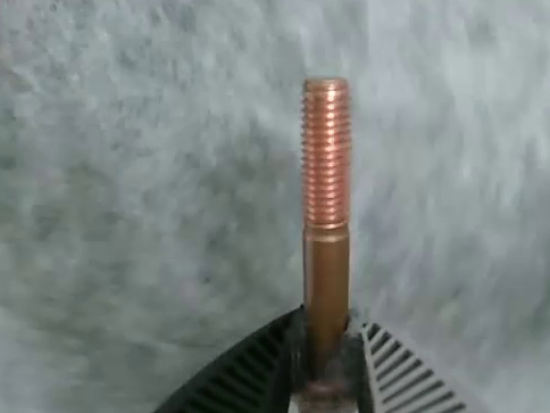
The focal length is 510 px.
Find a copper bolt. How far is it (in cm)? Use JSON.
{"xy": [326, 115], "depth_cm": 9.9}
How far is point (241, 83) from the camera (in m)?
0.163
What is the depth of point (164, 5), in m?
0.155
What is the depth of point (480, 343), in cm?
19.6
